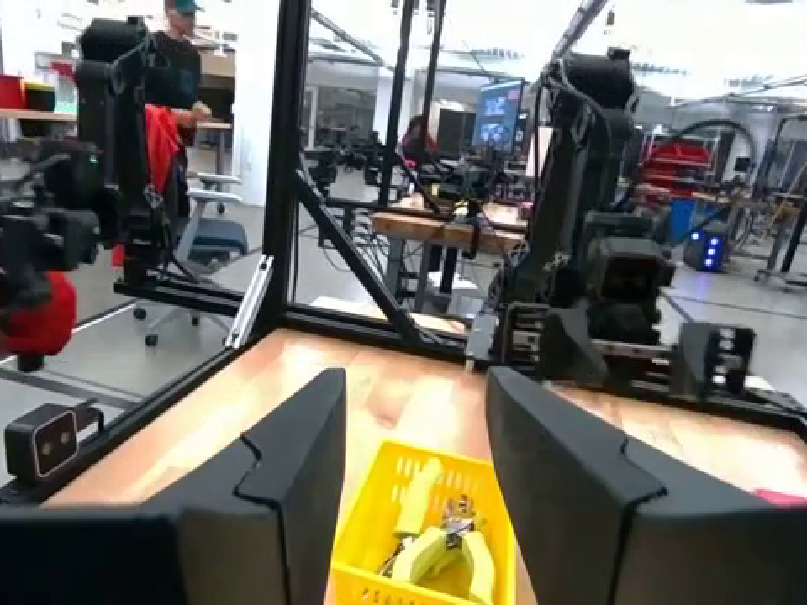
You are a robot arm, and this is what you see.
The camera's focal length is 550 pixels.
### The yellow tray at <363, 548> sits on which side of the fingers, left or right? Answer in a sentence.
From the hand's current position, the yellow tray at <363, 548> is to the left.

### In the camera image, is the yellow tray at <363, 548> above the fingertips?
No.

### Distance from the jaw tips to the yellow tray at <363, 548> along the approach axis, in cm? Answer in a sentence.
Counting only the direction the gripper points, the yellow tray at <363, 548> is ahead of the jaw tips by 19.7 cm.

